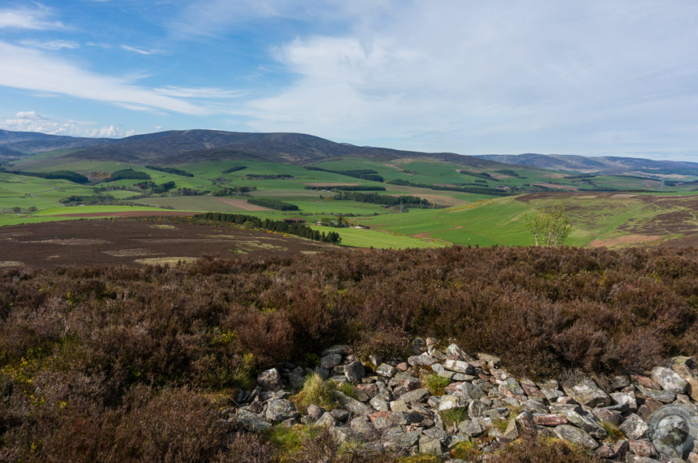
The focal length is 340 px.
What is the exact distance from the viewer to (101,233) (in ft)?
157

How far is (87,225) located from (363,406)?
219ft

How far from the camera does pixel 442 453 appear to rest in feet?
13.8

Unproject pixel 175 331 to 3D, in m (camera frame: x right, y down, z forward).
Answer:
(-3.18, 1.84, 6.20)

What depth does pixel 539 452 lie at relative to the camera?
3838 millimetres

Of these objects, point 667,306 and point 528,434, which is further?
point 667,306

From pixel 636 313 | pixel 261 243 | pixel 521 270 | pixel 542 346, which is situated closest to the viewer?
pixel 542 346

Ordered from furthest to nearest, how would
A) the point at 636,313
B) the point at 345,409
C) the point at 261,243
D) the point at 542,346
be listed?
1. the point at 261,243
2. the point at 636,313
3. the point at 542,346
4. the point at 345,409

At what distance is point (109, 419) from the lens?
12.9ft

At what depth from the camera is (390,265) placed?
1233cm

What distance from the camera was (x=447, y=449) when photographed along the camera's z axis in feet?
14.2

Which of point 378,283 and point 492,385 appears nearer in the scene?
point 492,385

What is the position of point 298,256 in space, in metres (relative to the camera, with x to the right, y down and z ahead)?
(-2.53, 1.24, 16.89)

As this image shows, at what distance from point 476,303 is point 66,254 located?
39195 millimetres

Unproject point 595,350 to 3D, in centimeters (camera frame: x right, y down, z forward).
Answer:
(425, 207, 584)

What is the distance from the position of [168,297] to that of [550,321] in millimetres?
8001

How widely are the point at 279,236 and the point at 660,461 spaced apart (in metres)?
62.4

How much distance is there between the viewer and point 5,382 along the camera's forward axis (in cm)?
443

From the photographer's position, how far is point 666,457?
417 cm

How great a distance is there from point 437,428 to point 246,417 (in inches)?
104

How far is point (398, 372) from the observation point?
6.20 m

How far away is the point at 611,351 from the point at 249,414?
601 centimetres

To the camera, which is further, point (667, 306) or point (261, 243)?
point (261, 243)
